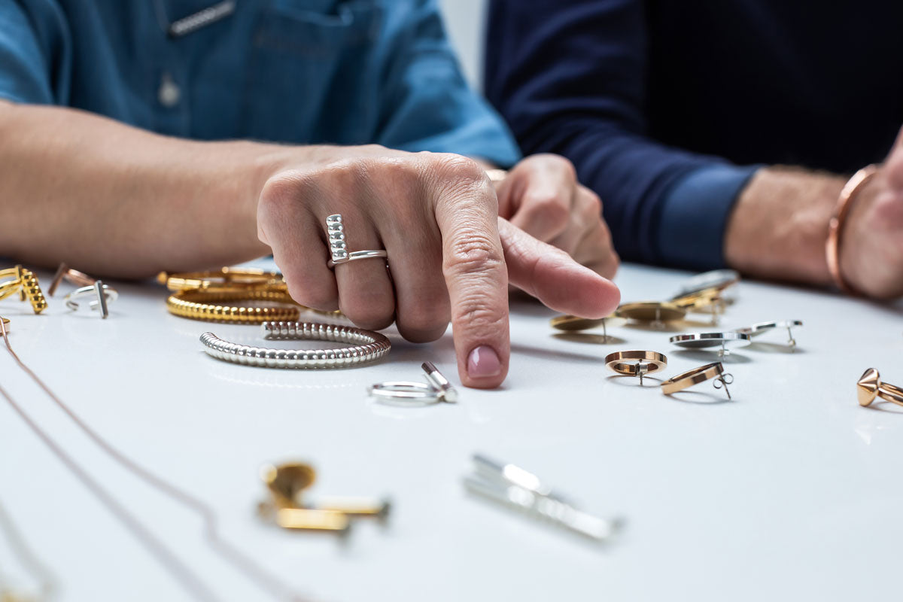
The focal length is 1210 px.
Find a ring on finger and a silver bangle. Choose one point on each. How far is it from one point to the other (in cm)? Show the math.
Ring on finger: pixel (342, 244), depth ≈ 40.4 cm
Silver bangle: pixel (303, 357), depth ≈ 38.6 cm
Difference in the image plane ≈ 3.8 cm
Depth difference = 40.4 - 38.6 = 1.8 cm
Distance = sqrt(difference in the image plane^2 + depth difference^2) = sqrt(3.8^2 + 1.8^2) = 4.2 cm
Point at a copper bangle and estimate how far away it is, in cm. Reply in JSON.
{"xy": [840, 223], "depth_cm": 58.6}
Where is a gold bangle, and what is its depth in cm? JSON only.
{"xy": [233, 313], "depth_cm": 43.9}
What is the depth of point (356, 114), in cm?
69.7
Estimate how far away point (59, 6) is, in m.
0.569
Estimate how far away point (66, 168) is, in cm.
48.7
